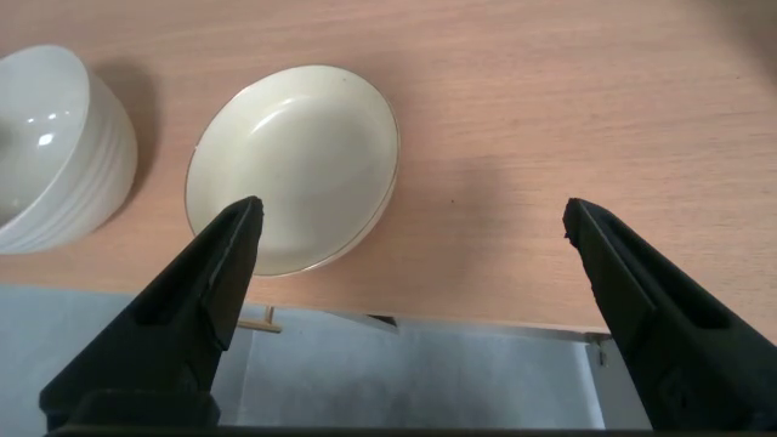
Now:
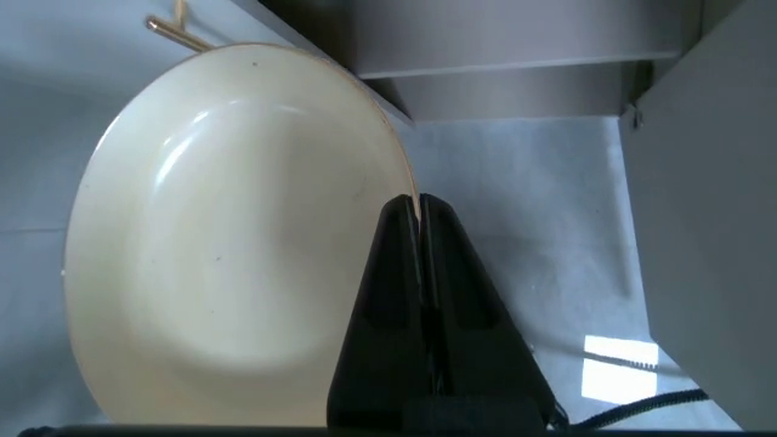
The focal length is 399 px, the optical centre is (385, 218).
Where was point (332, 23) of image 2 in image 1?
hidden
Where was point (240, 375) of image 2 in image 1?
out of view
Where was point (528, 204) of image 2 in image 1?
[508, 416]
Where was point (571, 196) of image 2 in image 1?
[549, 410]
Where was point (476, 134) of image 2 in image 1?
[456, 338]
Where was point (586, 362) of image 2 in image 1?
out of view
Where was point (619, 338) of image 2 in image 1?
out of view
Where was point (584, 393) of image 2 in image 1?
out of view
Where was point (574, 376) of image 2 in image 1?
out of view
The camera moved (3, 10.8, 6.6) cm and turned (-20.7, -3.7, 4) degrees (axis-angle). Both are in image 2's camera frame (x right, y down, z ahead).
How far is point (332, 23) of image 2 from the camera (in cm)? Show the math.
In image 1: hidden, so can't triangulate
Estimated depth ≈ 53.5 cm
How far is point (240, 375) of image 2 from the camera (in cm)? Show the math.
In image 1: out of view, so can't triangulate
Estimated depth ≈ 15.2 cm
